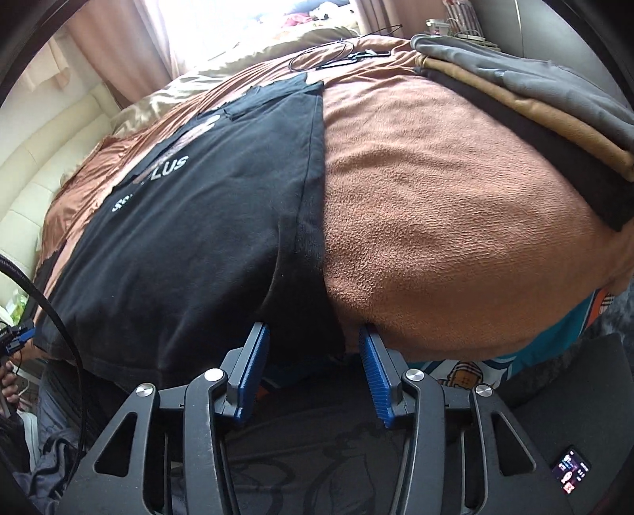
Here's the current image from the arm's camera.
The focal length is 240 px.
Determine the distance from the surface at (211, 347) to the black T-shirt at (205, 221). Reply in plain English. Answer: Straight line: 8.6 centimetres.
Can you tell me whether the black T-shirt at (205, 221) or the surface at (403, 195) is closer to the camera? Reply in plain English. Answer: I'd say the surface at (403, 195).
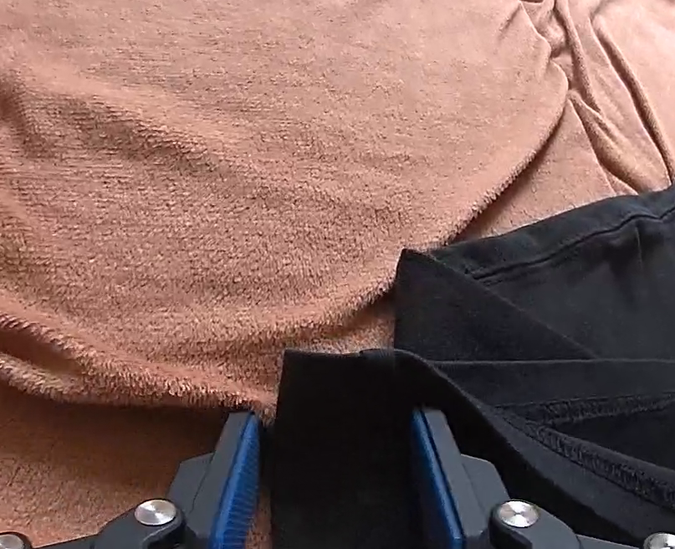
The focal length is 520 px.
Determine the distance from the black T-shirt at (646, 370) to the surface at (462, 93). Reply in plain English. Answer: Straight line: 12.6 centimetres.
Can you tell me whether the brown blanket at (127, 53) or the surface at (580, 73) is closer to the camera? Reply in plain English. Answer: I'd say the brown blanket at (127, 53).
